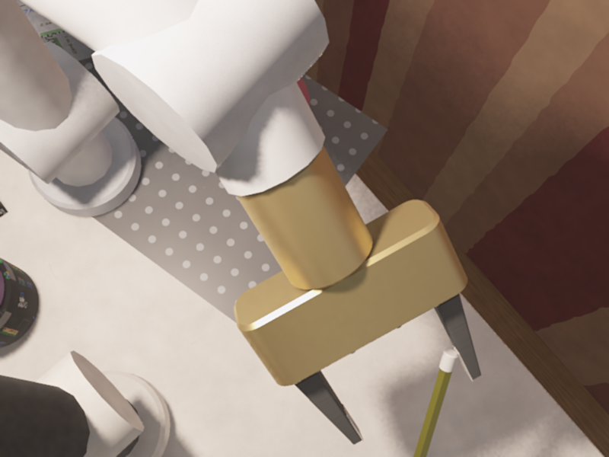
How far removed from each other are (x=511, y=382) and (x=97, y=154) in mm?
471

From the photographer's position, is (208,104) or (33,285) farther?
(33,285)

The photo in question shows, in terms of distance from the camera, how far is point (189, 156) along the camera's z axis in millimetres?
385

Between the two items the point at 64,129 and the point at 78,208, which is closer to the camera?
the point at 64,129

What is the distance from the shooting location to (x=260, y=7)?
33.7cm

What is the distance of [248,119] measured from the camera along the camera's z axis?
0.35 metres

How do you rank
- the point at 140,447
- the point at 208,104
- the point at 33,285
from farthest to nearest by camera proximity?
the point at 33,285
the point at 140,447
the point at 208,104

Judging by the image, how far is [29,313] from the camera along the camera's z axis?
68.1 centimetres

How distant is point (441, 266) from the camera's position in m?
0.43

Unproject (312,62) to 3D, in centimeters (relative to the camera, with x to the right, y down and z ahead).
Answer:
(0.4, -9.1, 38.2)

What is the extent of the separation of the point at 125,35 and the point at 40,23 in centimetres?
45.7

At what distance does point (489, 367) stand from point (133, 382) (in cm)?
35.4

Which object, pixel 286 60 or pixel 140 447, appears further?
pixel 140 447

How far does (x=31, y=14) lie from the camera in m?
0.73

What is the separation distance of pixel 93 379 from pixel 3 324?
182 millimetres

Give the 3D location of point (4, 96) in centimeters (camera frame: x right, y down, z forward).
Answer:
(-22.1, -9.7, 51.1)

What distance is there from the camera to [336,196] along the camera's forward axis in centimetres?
39.8

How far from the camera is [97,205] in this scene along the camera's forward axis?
705 mm

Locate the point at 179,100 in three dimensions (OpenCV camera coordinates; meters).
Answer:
(-0.059, -0.060, 0.324)

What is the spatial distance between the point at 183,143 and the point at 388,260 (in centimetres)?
14.2

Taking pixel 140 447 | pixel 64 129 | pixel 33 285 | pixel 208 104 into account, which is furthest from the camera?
pixel 33 285

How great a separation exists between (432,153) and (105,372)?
2.780 feet

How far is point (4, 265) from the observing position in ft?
2.09
